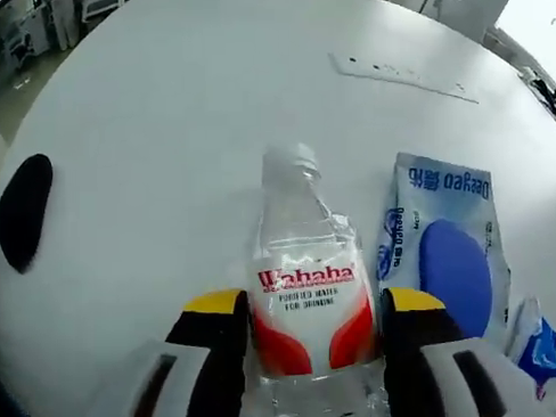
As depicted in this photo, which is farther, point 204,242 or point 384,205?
point 384,205

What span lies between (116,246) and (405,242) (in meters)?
0.193

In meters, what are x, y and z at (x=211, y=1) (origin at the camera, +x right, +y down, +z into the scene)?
(-0.157, -0.404, 0.336)

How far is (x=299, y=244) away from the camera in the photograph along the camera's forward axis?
0.093 meters

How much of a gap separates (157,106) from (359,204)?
19.6 cm

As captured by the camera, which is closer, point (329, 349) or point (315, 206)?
point (329, 349)

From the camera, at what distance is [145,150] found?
16.7cm

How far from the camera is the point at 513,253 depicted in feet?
0.512

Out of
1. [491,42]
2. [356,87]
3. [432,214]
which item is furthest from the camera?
[491,42]

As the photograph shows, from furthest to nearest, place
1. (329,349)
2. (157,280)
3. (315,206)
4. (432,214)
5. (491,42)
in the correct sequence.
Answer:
(491,42) → (432,214) → (157,280) → (315,206) → (329,349)

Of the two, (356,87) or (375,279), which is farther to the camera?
(356,87)

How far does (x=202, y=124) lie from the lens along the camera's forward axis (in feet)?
0.601

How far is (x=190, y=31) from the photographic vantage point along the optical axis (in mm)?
264

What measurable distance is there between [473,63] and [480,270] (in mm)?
649

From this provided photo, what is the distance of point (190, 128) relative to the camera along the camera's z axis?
181 mm

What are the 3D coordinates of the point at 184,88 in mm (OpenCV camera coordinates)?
(-97, -114, 202)

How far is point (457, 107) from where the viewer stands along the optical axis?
25.5 centimetres

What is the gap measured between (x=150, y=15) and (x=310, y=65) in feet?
1.174

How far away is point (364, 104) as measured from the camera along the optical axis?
0.718 ft

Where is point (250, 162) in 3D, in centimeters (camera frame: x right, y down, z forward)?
(-2.1, -3.3, 17.2)

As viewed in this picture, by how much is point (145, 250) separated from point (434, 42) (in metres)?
0.693

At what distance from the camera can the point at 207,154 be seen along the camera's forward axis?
0.171 metres

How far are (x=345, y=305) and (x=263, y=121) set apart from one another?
0.159 meters
